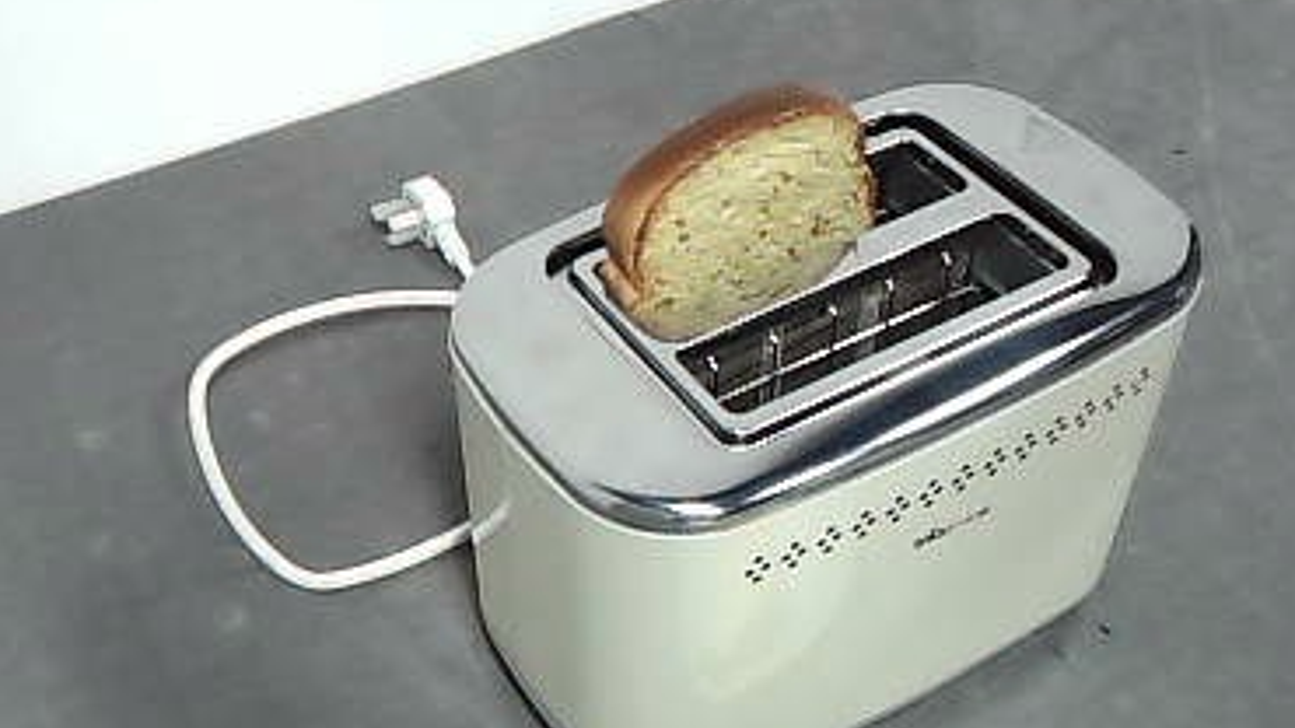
<question>how long is the bread @ <754, 201> actually, not in the image
a) 10.0 cm b) 6.7 cm</question>
<answer>a</answer>
<question>Not the length, the width: how wide is the bread @ <754, 201>?
a) 23.7 cm b) 12.5 cm c) 6.6 cm d) 3.5 cm</question>
<answer>c</answer>
